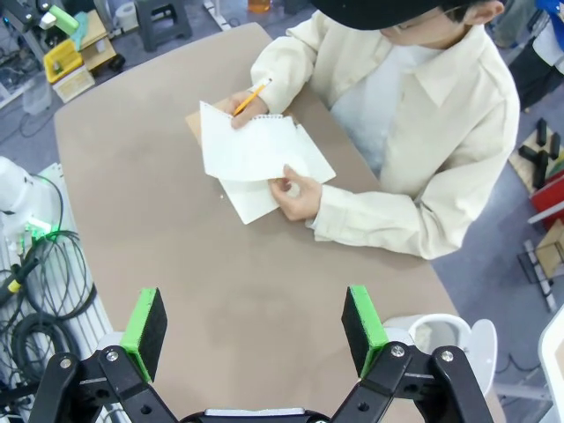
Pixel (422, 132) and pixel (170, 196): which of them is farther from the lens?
pixel (170, 196)
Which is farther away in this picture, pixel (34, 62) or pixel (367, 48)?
Looks like pixel (34, 62).
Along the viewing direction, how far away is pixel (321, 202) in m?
It's 0.533 m away.
